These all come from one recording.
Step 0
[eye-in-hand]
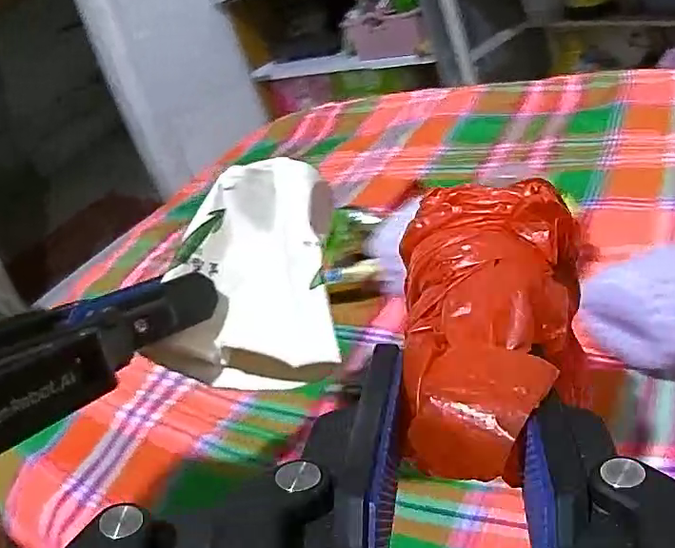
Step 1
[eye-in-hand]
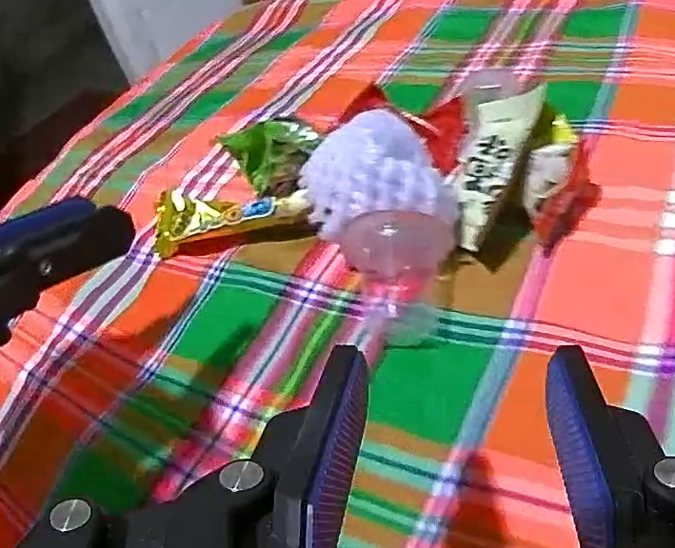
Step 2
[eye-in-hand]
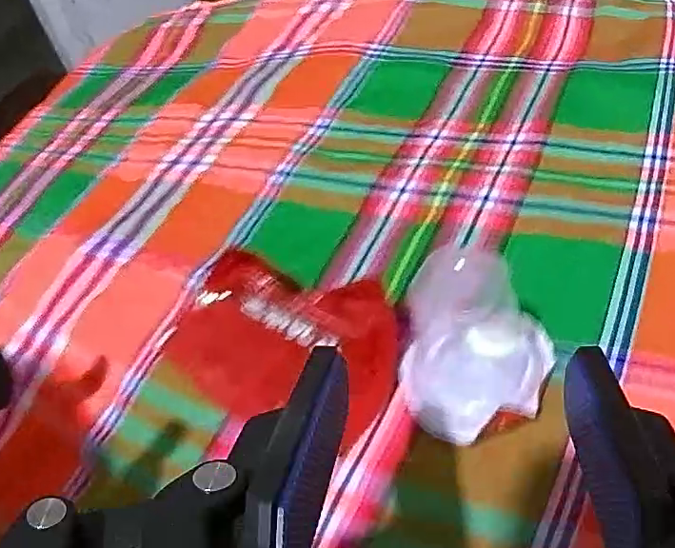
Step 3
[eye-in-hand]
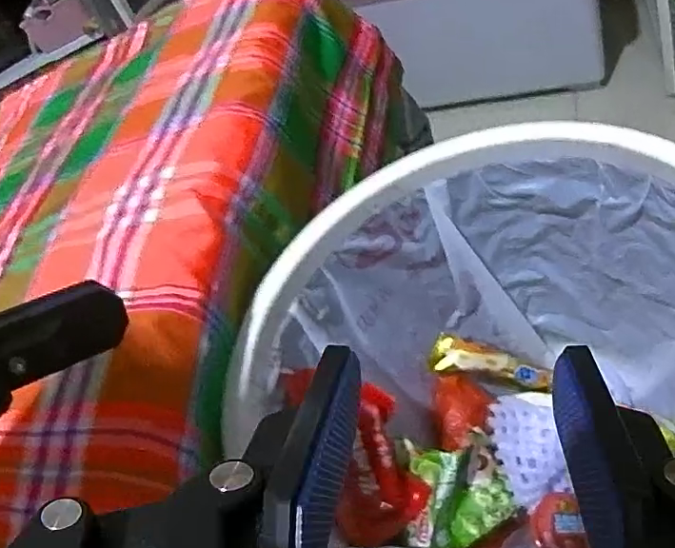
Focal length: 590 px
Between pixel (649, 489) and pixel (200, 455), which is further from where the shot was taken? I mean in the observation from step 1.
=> pixel (200, 455)
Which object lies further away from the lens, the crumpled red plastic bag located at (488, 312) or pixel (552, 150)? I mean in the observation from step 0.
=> pixel (552, 150)
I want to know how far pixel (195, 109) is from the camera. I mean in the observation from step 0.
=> 1599 mm
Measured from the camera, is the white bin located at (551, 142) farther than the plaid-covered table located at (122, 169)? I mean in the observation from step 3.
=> no
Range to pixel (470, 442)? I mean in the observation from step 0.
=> 97 mm
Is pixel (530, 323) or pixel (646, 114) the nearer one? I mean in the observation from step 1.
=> pixel (530, 323)
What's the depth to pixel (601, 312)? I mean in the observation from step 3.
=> 344 mm
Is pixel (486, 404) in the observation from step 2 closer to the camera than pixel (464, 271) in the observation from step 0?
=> no
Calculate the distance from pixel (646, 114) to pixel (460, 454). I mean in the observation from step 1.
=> 212 mm
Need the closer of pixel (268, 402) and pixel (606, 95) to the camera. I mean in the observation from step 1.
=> pixel (268, 402)
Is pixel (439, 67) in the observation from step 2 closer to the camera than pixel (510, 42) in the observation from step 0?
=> yes
